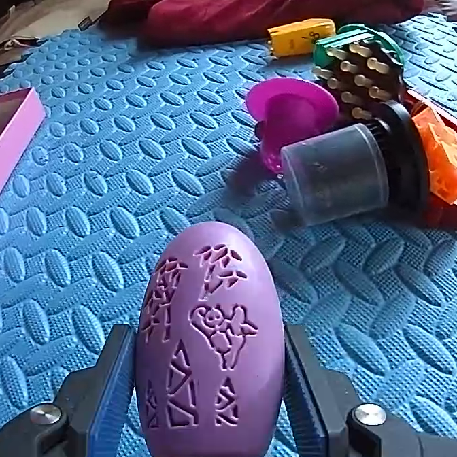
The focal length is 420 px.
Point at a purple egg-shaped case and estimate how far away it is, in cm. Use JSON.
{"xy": [209, 342], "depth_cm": 10.0}
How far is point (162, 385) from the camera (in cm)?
9.7
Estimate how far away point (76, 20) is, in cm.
70.9
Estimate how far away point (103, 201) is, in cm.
25.3
